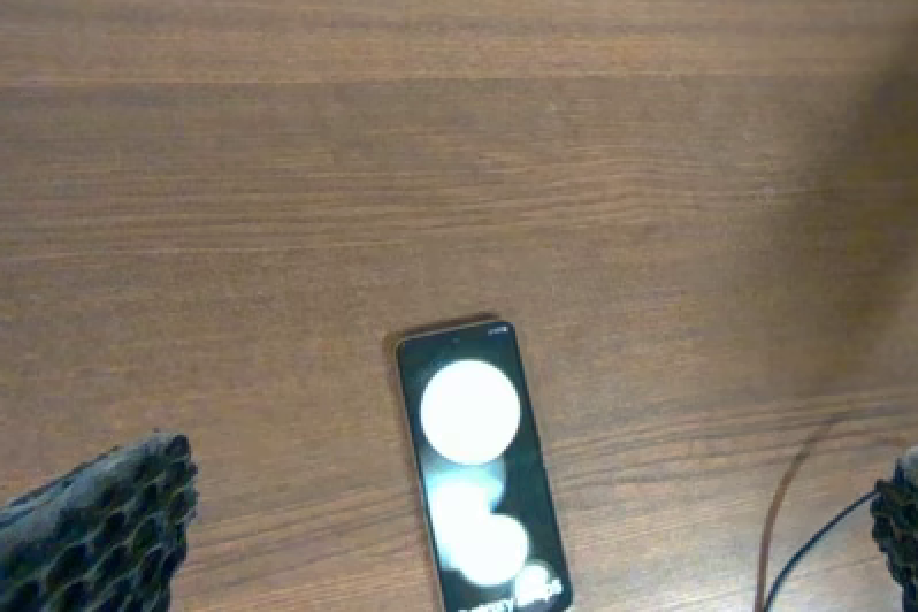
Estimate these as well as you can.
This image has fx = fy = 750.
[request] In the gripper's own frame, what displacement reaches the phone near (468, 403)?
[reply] The fingertips will meet the phone near (468, 403) after a gripper-frame move of 48 mm to the left, 207 mm down and 265 mm forward.
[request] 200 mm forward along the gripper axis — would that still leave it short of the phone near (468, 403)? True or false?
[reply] true
